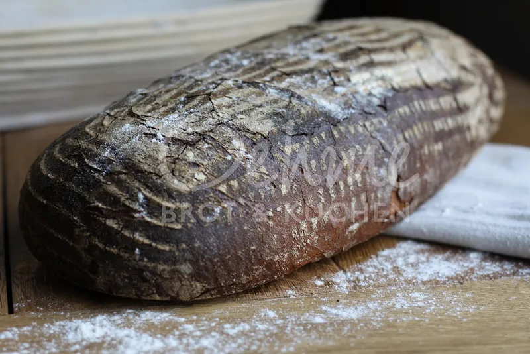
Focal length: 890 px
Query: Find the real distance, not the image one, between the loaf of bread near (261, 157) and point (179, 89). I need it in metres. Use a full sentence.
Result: The direct distance between the loaf of bread near (261, 157) and point (179, 89) works out to 0.060 m.
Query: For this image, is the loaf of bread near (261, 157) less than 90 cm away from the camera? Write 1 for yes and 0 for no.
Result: 1
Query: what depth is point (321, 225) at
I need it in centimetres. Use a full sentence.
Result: Measured from the camera, point (321, 225) is 45.2 cm away.
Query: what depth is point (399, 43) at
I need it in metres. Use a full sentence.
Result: In camera coordinates, point (399, 43) has a depth of 0.531 m.
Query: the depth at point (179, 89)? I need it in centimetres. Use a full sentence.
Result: From where the picture was taken, point (179, 89) is about 46.2 cm away.
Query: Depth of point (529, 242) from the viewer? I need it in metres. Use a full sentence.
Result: Measured from the camera, point (529, 242) is 0.471 m away.
